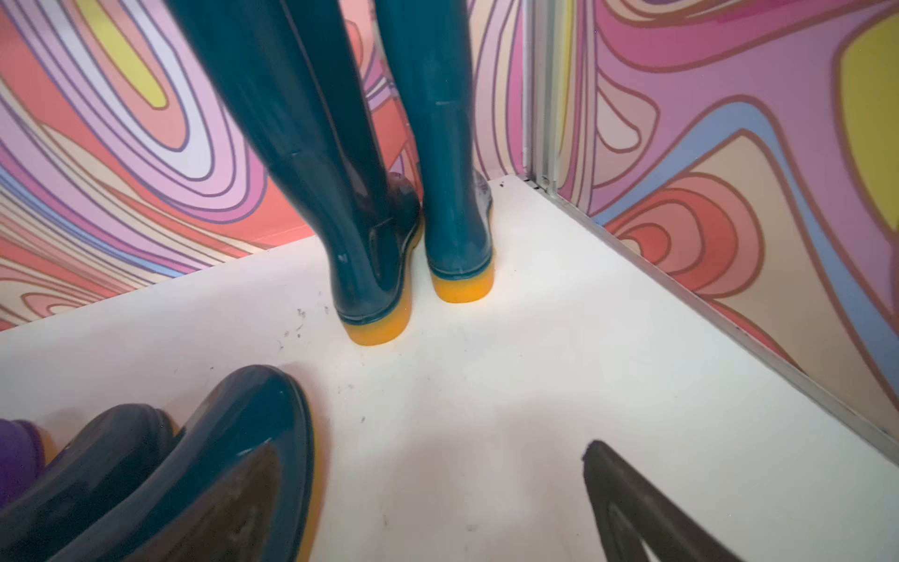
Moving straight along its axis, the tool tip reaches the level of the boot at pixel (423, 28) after 127mm.
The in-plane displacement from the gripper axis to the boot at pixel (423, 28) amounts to 7mm left and 122mm up.
